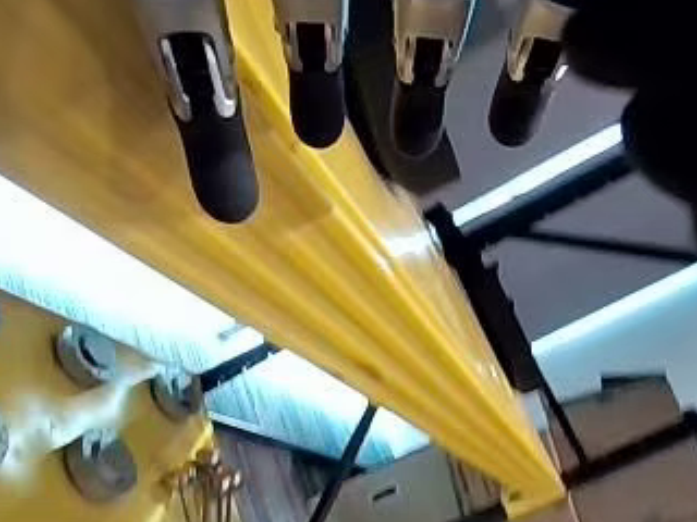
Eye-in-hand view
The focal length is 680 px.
How big is the depth gap between the point at <332, 266> and the point at <208, 105>? Measure in cm.
Roughly 10.2 centimetres.
Is the separation between the point at <362, 157> and the camera under 10 centimetres?
No.
Please determine whether the point at <77, 129> is closer to the camera than the point at <506, 133>.
Yes.
